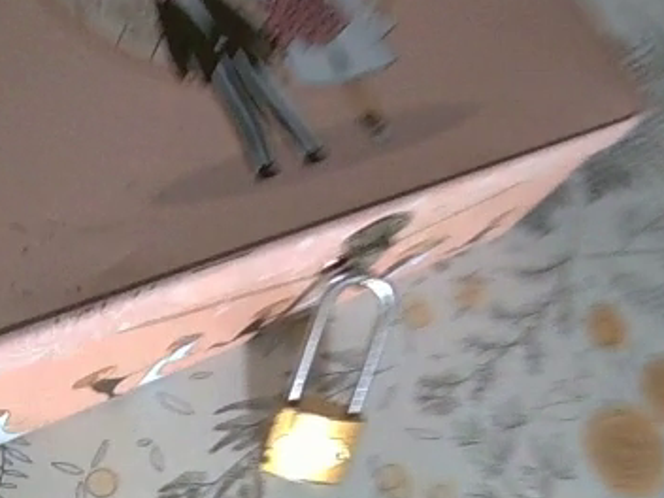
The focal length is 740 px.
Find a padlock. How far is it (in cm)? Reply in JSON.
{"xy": [314, 434], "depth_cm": 23.8}
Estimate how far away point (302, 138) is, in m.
0.20
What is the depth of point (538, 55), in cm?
24.1
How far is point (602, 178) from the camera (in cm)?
35.7
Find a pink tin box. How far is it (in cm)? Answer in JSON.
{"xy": [99, 116], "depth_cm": 18.0}
